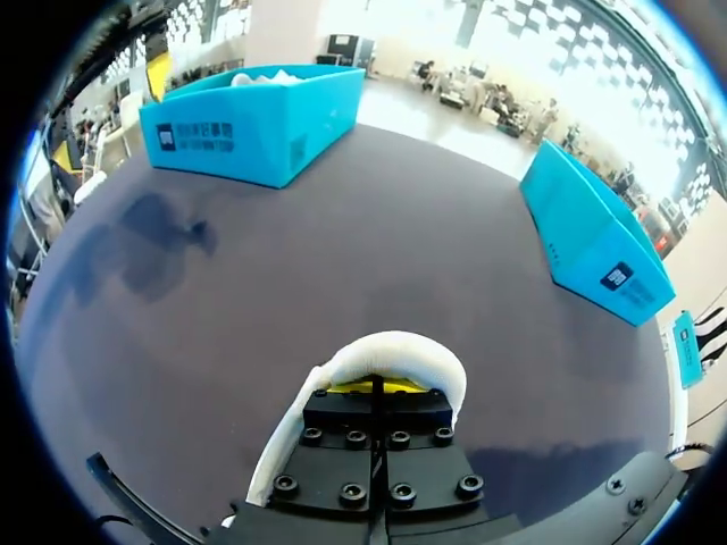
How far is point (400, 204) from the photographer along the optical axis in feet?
1.01

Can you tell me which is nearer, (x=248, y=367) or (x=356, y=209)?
(x=248, y=367)

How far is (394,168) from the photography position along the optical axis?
36.6 centimetres

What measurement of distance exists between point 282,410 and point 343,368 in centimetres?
9.2

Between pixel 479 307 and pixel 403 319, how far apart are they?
8.8cm

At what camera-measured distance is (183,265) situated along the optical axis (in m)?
0.19

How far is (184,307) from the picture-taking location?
168mm

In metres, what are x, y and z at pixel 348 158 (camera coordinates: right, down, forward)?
(-0.052, -0.201, 0.360)

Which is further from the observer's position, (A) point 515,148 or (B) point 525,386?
(A) point 515,148

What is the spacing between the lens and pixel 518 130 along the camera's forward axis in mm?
4541

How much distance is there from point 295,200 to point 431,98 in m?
6.36

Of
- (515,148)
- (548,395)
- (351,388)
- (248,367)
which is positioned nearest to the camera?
(351,388)

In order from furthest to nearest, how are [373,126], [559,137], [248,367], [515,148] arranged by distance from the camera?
[559,137] > [515,148] > [373,126] > [248,367]

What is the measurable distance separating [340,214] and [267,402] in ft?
0.71

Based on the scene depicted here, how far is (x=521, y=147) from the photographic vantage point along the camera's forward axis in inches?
165.05

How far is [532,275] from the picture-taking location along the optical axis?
28.7 centimetres

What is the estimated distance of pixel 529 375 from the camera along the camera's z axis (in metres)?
0.20

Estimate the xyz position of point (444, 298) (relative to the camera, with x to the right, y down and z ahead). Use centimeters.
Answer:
(6.5, 1.9, 23.3)

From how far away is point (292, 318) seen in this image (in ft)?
0.62

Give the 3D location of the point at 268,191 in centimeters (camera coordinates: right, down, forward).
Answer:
(-14.6, -11.6, 27.7)

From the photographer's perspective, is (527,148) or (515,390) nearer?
(515,390)

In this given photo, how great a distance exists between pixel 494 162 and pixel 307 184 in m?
3.49

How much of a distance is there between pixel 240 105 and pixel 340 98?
0.19 m
